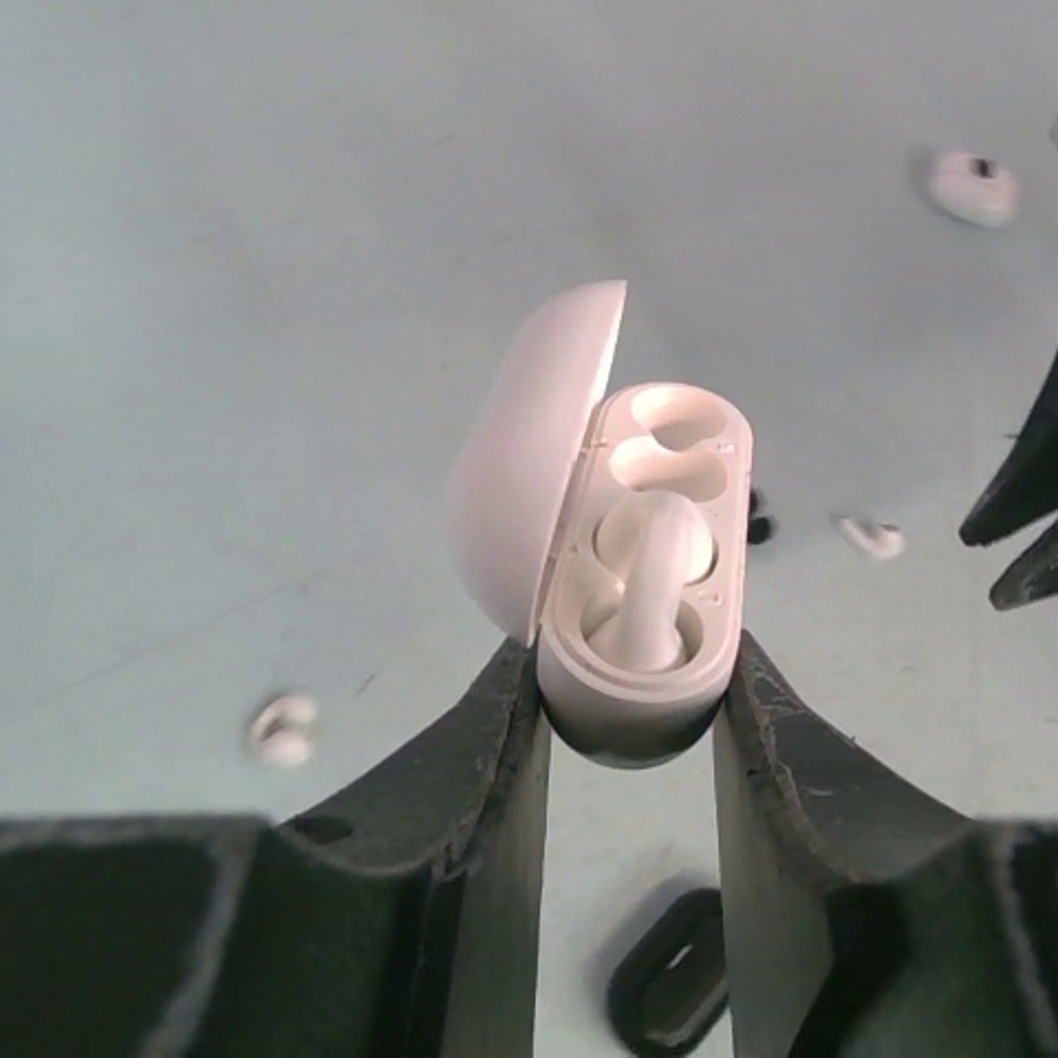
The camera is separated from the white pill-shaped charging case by 12.7 cm.
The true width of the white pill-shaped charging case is 3.9 cm.
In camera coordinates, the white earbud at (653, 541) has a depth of 11.8 cm.
